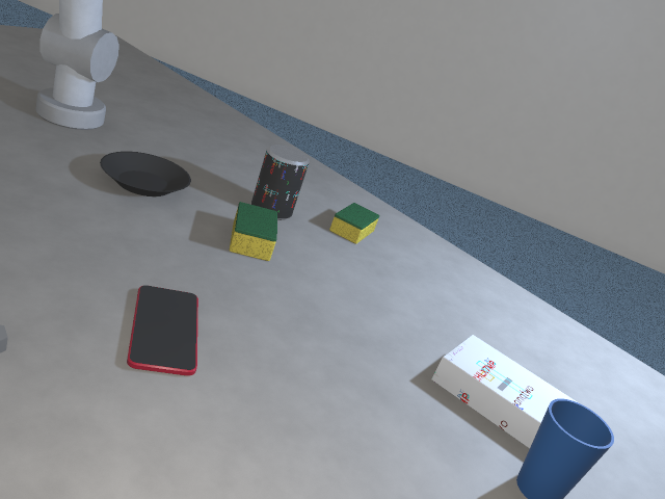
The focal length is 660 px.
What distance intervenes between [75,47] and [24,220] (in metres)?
0.394

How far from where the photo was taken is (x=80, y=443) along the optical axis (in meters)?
0.590

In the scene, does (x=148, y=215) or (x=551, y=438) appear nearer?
(x=551, y=438)

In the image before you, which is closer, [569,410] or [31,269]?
[569,410]

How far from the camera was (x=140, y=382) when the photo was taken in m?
0.681

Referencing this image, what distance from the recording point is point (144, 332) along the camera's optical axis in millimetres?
740

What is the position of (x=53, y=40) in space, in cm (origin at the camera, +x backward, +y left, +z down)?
(-112.3, 47.6, -35.7)

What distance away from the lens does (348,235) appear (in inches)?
44.65

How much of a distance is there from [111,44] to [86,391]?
2.414 feet

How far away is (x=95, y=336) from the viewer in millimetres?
720

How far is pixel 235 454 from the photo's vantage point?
636mm

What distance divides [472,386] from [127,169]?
0.656 metres

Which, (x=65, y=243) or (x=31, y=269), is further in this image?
(x=65, y=243)

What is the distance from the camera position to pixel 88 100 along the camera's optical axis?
1193 millimetres

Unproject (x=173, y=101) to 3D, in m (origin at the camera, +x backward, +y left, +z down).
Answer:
(-1.483, 0.360, -0.334)

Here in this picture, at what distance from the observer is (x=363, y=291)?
998 mm

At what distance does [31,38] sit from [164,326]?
1.111 meters
